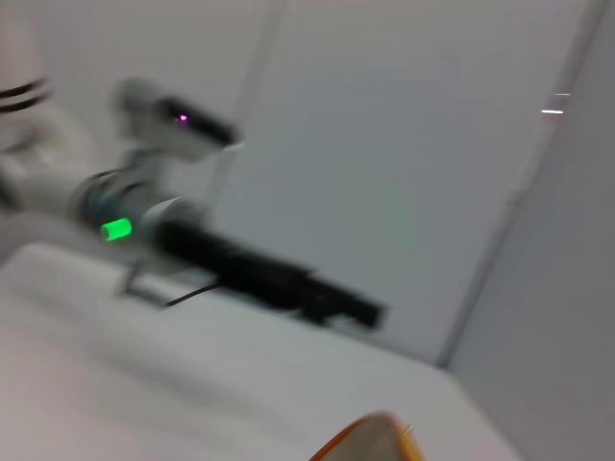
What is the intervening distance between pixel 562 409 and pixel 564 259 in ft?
0.605

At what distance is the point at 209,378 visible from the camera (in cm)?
56.2

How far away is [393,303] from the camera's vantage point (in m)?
0.889

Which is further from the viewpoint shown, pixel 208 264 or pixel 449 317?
pixel 449 317

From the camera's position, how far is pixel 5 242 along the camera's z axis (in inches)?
29.71

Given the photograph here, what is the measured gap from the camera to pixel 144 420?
0.454 metres

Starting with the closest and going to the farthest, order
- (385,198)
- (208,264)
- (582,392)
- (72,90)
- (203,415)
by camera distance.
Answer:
(208,264) < (203,415) < (582,392) < (72,90) < (385,198)

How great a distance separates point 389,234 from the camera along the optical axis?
860 millimetres

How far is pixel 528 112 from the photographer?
0.847 metres

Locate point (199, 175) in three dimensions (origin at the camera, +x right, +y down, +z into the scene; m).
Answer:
(-0.156, -0.077, 0.790)

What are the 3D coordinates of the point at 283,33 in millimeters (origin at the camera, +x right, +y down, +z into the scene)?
(-39, -259, 762)

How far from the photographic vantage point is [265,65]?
768 mm

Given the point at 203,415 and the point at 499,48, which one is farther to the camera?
the point at 499,48

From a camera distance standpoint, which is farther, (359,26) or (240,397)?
(359,26)

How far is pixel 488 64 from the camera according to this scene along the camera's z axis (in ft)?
2.696

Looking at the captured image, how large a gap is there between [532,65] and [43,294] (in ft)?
2.291

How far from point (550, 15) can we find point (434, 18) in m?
0.168

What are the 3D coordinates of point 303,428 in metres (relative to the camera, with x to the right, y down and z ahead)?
(-0.010, 0.183, 0.543)

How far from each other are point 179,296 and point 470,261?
43.8 cm

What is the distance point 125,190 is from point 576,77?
0.656 meters

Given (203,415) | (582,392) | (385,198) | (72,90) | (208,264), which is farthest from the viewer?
(385,198)

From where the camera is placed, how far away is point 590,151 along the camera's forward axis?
2.468ft

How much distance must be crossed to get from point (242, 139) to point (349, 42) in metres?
0.193
